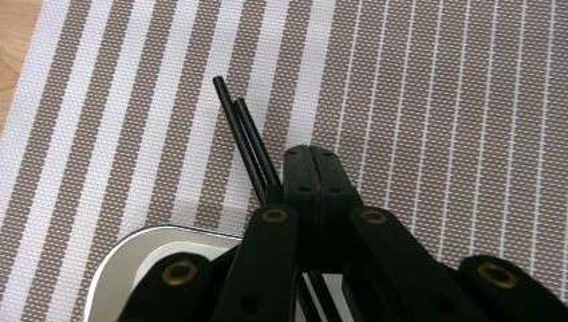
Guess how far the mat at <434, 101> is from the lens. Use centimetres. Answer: 13.3 centimetres
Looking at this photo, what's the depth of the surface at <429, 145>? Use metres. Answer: 0.131 metres
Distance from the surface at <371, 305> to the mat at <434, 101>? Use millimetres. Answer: 103 millimetres
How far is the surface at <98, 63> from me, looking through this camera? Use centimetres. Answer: 14.5 centimetres
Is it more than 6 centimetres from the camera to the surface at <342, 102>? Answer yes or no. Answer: Yes
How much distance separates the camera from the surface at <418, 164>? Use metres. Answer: 0.130 metres
